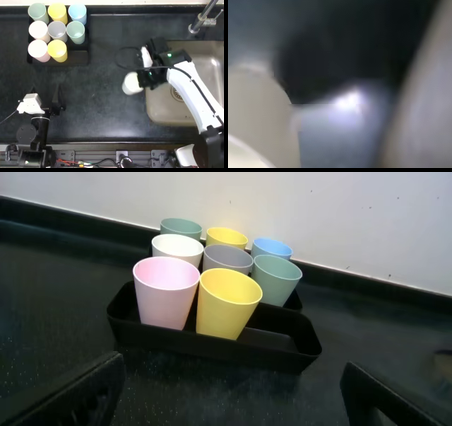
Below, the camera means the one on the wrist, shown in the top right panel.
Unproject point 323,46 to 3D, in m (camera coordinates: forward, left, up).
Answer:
(0.151, 0.009, 0.020)

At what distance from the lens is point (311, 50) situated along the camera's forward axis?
0.501ft

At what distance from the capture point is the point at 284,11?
14.6cm

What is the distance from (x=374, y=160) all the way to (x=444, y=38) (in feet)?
0.266

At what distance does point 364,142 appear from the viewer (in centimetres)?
17.0

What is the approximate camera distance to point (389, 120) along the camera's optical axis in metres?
0.162

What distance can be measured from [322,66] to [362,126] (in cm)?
4.3

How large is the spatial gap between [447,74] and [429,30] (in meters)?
0.025

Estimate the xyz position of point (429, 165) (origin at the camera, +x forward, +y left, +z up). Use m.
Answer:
(0.170, -0.052, -0.048)

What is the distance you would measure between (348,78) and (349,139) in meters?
0.039

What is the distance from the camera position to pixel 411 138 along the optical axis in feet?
0.541

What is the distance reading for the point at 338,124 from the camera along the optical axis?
0.549ft

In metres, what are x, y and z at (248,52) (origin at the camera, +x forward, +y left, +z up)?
(0.157, 0.053, 0.018)

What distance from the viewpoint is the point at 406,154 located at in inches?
6.67

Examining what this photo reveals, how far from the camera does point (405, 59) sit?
0.148 metres

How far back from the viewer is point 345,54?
151mm

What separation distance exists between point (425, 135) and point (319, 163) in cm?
6.7

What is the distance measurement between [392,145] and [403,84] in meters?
0.039
